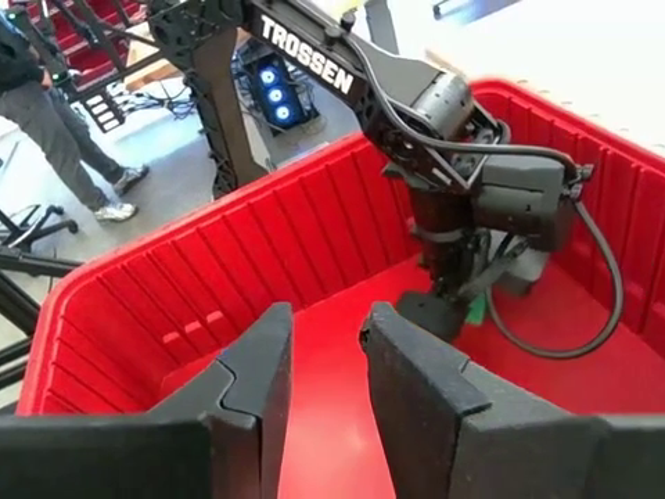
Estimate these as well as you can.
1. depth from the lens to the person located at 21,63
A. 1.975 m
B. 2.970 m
A.
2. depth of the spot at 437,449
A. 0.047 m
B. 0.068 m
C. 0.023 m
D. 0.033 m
B.
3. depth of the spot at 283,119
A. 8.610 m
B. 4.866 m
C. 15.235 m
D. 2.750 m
D.
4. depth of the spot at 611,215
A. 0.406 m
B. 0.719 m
A.
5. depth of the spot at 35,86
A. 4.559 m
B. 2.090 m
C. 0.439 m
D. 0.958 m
B.
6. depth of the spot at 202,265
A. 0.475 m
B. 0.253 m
A.
